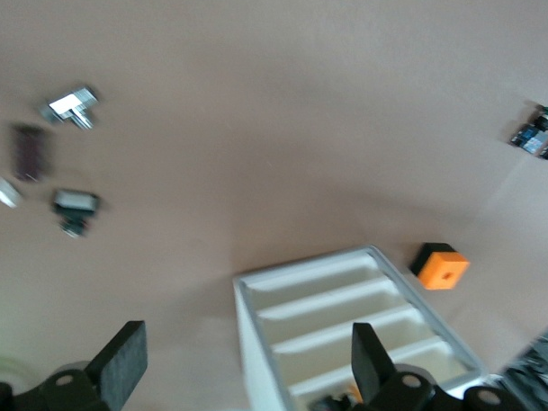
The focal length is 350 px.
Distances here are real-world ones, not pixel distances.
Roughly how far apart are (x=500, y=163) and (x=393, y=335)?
1.336ft

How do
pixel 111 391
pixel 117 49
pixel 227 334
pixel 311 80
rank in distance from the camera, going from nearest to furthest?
pixel 111 391 < pixel 117 49 < pixel 311 80 < pixel 227 334

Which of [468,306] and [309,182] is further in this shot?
[468,306]

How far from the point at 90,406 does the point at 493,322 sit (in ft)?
4.179

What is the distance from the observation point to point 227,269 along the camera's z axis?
612 mm

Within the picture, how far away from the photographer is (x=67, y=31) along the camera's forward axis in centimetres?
36.1

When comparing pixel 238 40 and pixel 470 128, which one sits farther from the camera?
pixel 470 128

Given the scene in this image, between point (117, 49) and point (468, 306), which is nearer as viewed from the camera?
point (117, 49)

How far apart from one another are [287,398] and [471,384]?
0.251 meters

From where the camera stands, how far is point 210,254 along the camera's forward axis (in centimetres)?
58.1

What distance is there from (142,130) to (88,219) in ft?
0.501

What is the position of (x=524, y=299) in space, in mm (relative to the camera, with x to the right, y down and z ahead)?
(763, 286, 1057)

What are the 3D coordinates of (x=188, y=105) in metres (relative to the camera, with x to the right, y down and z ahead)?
(-0.108, -0.126, 0.440)

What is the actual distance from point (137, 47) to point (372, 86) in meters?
0.318

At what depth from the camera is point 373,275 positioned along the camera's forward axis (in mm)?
676

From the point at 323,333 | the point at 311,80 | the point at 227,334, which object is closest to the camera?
the point at 311,80

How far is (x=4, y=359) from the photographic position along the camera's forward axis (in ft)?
1.867

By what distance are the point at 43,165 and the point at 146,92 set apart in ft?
0.497

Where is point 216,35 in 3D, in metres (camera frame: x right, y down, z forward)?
(-0.067, -0.198, 0.406)

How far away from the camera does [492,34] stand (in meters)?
0.518

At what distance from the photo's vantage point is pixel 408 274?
2.603 feet

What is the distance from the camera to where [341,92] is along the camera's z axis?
49.4cm

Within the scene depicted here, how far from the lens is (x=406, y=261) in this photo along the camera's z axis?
762 millimetres
